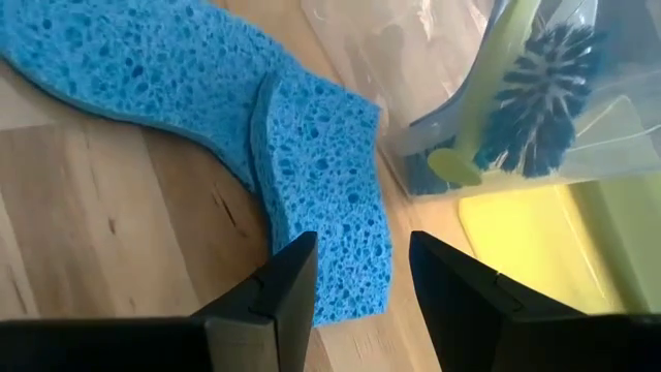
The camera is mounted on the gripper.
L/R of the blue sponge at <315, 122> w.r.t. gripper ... left
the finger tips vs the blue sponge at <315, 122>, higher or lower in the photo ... lower
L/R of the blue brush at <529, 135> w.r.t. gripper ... right
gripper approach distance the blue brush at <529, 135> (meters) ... 0.05
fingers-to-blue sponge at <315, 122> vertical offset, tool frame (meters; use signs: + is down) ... -0.03
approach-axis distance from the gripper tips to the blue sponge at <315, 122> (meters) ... 0.05
